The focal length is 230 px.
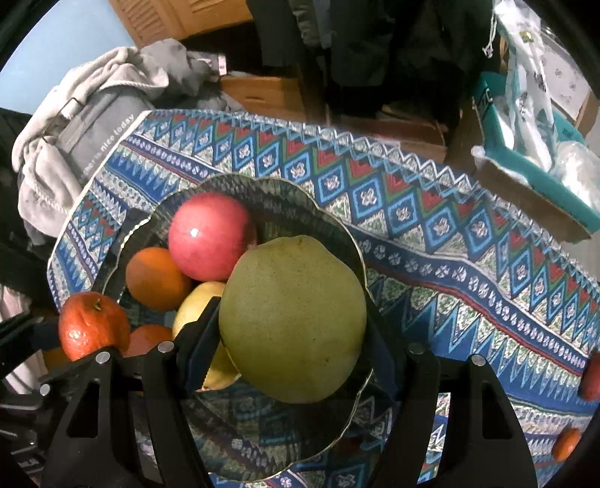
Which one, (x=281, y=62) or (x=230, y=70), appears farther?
(x=230, y=70)

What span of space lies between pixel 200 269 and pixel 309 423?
0.140 m

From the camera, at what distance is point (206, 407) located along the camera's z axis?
158 mm

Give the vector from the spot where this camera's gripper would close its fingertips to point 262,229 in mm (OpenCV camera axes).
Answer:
(-24, -48, 62)

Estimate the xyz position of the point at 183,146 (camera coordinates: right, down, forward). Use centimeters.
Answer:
(-14.7, -13.3, 27.6)

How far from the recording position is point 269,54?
0.376 metres

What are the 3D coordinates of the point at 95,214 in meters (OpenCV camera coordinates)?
(-0.327, -0.047, 0.285)

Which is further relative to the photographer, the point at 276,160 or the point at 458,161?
the point at 458,161

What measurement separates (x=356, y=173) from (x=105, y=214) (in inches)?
14.33

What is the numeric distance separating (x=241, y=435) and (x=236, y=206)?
0.619 feet

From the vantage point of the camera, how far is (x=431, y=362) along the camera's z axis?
0.062 metres

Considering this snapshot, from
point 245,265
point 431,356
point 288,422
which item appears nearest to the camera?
point 431,356

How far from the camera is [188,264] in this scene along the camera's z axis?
0.158m

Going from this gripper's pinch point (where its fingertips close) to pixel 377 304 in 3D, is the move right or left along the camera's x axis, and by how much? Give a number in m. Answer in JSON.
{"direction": "right", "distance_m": 0.063}

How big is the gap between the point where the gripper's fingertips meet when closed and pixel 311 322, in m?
0.049

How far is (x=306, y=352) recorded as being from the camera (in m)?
0.079

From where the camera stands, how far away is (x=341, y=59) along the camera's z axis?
29.3cm

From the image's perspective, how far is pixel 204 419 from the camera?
152mm

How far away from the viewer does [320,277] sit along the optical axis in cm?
8.8

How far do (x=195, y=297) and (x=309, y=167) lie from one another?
6.06 inches

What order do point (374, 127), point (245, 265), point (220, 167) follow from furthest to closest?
point (374, 127)
point (220, 167)
point (245, 265)

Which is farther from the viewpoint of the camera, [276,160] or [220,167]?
[220,167]

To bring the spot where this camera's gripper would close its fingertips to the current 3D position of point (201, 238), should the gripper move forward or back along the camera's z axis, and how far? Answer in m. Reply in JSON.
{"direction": "forward", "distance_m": 0.021}

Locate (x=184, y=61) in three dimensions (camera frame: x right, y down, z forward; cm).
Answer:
(-30.3, -51.8, 45.8)

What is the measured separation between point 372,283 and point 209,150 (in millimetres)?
238

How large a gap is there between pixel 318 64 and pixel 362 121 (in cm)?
21.2

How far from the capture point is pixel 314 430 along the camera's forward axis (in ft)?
0.409
